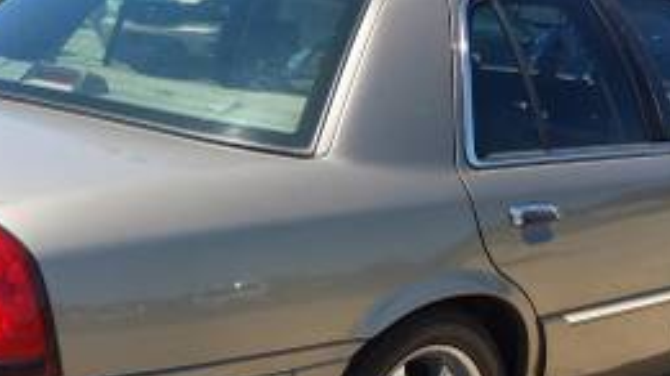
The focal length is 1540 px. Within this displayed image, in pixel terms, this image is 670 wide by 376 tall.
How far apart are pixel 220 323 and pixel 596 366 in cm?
147

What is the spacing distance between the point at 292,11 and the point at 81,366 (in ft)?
4.28

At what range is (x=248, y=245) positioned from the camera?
10.4 ft

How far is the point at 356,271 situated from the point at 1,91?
117cm

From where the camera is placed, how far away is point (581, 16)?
4.43 meters

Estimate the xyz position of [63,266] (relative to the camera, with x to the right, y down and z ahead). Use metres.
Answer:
(-0.51, 0.15, 2.87)

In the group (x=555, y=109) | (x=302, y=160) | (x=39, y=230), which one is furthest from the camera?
(x=555, y=109)

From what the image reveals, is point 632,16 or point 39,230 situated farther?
point 632,16

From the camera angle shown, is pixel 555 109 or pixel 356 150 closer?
pixel 356 150

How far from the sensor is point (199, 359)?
3060 millimetres

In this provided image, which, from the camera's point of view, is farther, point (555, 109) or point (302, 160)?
point (555, 109)

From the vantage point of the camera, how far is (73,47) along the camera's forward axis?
13.2 ft

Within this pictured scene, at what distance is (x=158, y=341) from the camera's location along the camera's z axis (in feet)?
9.80

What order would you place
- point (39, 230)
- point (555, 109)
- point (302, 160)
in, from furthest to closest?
point (555, 109)
point (302, 160)
point (39, 230)

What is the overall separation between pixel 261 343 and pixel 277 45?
91 cm

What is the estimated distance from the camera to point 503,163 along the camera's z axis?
3.87 m

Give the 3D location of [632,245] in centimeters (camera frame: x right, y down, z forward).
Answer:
(80, 16, 420)

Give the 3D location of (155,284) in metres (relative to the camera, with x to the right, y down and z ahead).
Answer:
(-0.35, 0.19, 2.99)

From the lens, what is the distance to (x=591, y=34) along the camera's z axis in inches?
174

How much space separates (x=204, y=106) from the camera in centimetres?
364

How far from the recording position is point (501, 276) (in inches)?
147

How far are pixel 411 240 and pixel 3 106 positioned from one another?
1.07m

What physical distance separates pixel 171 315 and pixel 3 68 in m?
1.33
